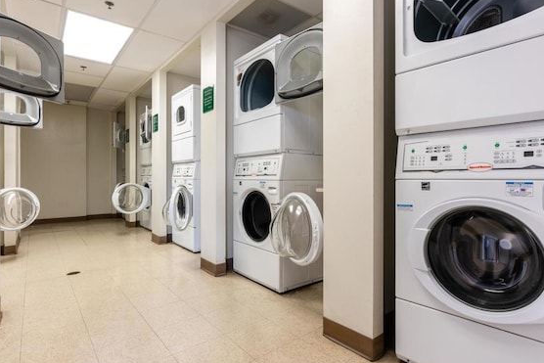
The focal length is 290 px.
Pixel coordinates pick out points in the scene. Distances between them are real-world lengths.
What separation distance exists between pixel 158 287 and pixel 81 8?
271 cm

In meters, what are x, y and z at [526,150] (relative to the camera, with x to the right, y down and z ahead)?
(0.97, -0.12, 1.14)

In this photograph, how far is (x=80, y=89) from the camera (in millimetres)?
5257

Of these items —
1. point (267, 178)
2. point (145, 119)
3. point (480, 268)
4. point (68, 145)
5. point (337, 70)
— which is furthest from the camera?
point (68, 145)

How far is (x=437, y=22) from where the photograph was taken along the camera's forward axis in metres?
1.50

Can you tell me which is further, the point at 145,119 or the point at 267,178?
the point at 145,119

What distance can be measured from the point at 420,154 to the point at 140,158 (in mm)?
5157

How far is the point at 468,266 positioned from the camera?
1.33 meters

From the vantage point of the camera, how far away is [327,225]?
1799mm

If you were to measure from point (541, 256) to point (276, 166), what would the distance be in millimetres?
1719

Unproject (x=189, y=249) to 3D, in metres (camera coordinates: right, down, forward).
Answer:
(-1.12, 0.90, 3.90)

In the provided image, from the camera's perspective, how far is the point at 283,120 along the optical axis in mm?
2452

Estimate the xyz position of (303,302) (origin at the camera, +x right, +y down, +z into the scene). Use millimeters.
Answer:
(248, 961, 2345)

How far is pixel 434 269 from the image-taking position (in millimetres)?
1378

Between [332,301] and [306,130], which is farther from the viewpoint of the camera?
[306,130]

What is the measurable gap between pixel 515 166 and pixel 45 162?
24.5ft

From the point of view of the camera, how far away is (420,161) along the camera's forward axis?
4.66 feet

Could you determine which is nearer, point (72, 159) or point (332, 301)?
point (332, 301)

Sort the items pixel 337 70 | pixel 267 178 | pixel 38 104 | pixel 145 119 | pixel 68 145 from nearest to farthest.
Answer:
pixel 337 70 < pixel 267 178 < pixel 38 104 < pixel 145 119 < pixel 68 145

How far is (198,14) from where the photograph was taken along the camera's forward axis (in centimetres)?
282

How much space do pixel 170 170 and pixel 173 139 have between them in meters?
0.57

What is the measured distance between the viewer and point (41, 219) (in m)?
5.89

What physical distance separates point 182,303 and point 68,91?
5.16m
